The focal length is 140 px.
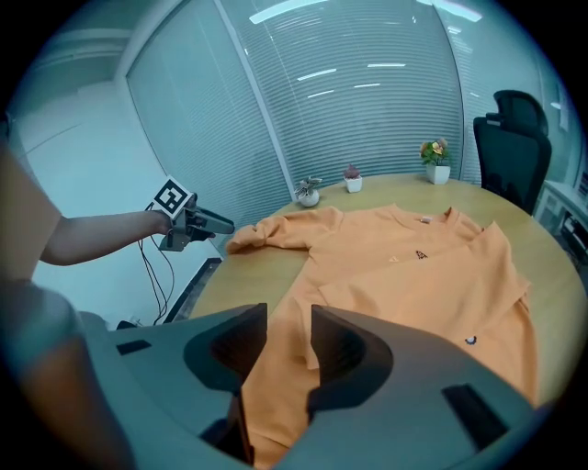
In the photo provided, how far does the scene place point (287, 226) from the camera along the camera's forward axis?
14.04 inches

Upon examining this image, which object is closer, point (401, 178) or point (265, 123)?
point (401, 178)

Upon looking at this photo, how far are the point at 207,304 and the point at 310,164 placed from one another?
79.4 cm

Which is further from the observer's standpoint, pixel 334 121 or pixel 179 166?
pixel 179 166

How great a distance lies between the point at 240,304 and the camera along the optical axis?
0.22 m

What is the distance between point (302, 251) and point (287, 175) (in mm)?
642

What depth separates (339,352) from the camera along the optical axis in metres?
0.07

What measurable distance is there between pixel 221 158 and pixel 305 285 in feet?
3.14

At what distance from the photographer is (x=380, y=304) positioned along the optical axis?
13.1 centimetres

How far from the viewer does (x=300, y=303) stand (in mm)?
164

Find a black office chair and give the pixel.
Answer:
(514, 138)

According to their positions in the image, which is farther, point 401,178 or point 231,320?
point 401,178

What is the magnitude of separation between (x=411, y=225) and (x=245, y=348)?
332 millimetres

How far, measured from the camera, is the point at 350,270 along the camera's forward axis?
0.672 ft

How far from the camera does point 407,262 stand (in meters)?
0.17

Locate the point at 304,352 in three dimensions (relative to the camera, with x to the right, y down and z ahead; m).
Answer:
(0.015, 0.130, 0.130)

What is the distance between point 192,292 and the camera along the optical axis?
4.321 feet

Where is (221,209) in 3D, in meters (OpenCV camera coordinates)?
(-0.575, -0.229, 1.064)
